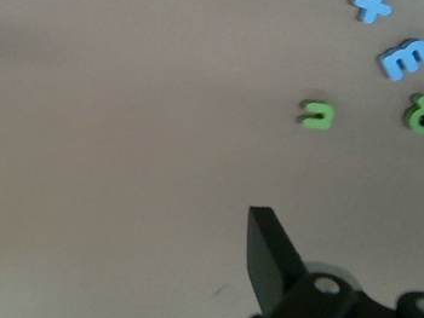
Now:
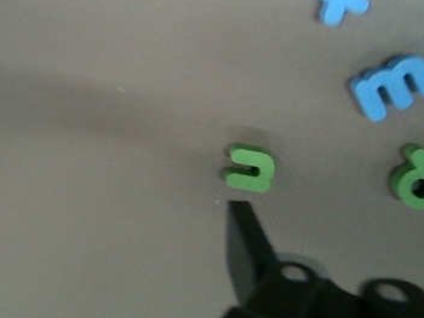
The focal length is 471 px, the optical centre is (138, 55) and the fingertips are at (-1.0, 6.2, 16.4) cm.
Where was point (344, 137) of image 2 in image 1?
[376, 91]
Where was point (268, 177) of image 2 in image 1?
[329, 119]
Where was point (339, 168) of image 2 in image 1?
[373, 111]
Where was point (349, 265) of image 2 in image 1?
[379, 172]
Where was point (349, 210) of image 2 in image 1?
[379, 137]
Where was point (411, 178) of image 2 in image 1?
[417, 114]
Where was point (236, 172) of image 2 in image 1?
[309, 117]
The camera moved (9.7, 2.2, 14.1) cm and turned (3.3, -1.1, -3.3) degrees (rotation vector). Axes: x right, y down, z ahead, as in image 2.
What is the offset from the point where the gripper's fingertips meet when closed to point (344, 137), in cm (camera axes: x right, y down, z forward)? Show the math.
Match in image 1: (376, 91)
Lens distortion: small
Without the rotation = (376, 91) rotated by (-3.3, 1.1, 3.3) degrees = (386, 133)
Shift in x = 386 - 344 = 42 px
Pixels from centre = 386 - 138 = 248 px
Depth = (focal length * move right - pixels from centre * move ahead) / shift = (471 * 9.7 - 248 * 14.1) / 42 = (4568.7 - 3496.8) / 42 = 1071.9 / 42 = 25.5 cm
Right of the camera = (x - centre x) * depth / focal length = (344 - 138) * 25.5 / 471 = 11.2 cm
Down from the camera = (y - centre y) * depth / focal length = (137 - 55) * 25.5 / 471 = 4.4 cm
Offset = (right, down, depth) - fingertips = (11.2, 4.4, 25.5) - (-1.0, 6.2, 16.4) = (12.2, -1.8, 9.1) cm
Between the fingers? no
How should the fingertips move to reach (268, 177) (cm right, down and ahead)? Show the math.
Match in image 1: (329, 119)
Lens distortion: small
Without the rotation = (329, 119) rotated by (-3.3, 1.1, 3.3) degrees = (337, 159)
Shift in x = 337 - 268 = 69 px
Pixels from centre = 337 - 138 = 199 px
Depth = (focal length * move right - pixels from centre * move ahead) / shift = (471 * 9.7 - 199 * 14.1) / 69 = (4568.7 - 2805.9) / 69 = 1762.8 / 69 = 25.5 cm
Right of the camera = (x - centre x) * depth / focal length = (268 - 138) * 25.5 / 471 = 7.0 cm
Down from the camera = (y - centre y) * depth / focal length = (177 - 55) * 25.5 / 471 = 6.6 cm
Offset = (right, down, depth) - fingertips = (7.0, 6.6, 25.5) - (-1.0, 6.2, 16.4) = (8.0, 0.4, 9.1) cm
Between the fingers? no
